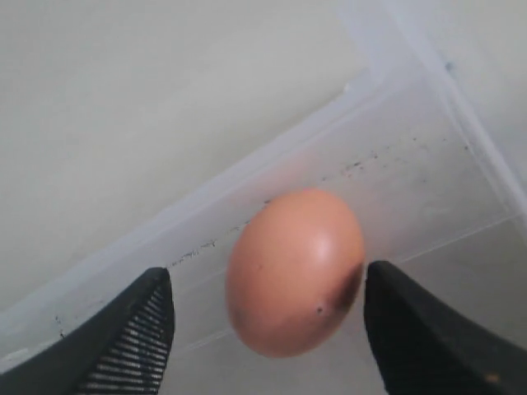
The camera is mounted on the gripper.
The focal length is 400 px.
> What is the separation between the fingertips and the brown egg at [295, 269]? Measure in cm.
1.5
